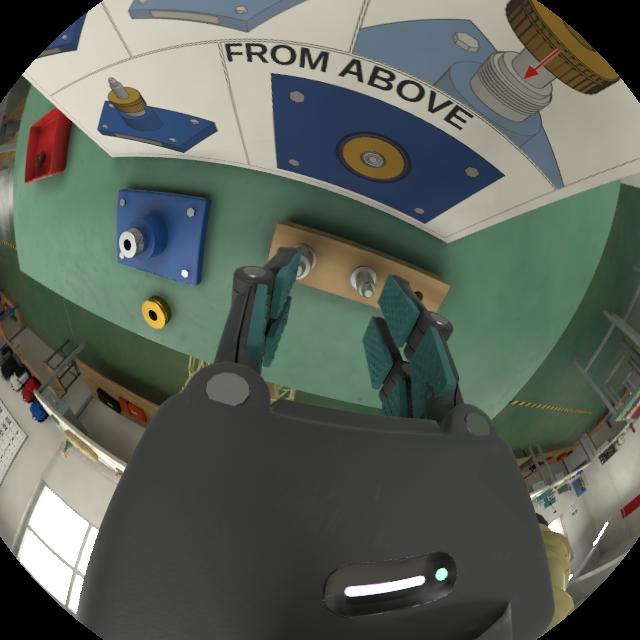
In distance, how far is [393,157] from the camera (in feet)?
0.399

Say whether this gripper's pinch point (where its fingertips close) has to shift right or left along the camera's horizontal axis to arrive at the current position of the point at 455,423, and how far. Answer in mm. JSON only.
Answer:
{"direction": "right", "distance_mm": 22}

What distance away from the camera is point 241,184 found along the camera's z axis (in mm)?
195

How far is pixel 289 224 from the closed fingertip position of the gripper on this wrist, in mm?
115

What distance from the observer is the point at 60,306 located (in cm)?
130.6

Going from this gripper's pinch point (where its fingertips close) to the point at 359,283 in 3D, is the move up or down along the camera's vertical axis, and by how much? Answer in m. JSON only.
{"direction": "up", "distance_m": 0.026}

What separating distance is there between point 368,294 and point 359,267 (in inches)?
1.39

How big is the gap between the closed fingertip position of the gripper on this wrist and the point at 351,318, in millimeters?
140

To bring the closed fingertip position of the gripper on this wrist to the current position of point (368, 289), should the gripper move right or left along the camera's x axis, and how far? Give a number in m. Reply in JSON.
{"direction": "right", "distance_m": 0.030}

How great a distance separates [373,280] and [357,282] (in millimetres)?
14

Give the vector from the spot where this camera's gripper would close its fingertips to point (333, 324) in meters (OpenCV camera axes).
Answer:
(0.007, 0.010, 0.143)

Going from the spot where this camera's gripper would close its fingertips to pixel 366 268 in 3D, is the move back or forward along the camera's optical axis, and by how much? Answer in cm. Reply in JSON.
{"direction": "forward", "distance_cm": 7.5}

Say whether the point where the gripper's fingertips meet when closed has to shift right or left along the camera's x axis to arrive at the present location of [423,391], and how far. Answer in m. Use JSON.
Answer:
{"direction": "right", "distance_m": 0.025}

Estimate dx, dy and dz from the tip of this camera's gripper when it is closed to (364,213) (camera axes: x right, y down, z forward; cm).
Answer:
(3.4, -9.8, 7.7)

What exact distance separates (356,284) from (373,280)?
0.015 metres

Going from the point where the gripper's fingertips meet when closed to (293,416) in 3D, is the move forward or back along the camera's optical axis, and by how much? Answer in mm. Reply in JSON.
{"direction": "back", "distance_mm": 89}

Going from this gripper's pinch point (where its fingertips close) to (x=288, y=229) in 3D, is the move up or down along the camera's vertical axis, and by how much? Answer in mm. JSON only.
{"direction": "up", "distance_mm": 75}

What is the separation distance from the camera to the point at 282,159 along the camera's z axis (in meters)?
0.158

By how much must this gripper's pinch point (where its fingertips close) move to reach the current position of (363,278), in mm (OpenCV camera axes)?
(28, -30, 61)

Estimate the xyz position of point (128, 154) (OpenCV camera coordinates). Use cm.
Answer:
(-22.5, -19.4, 15.6)
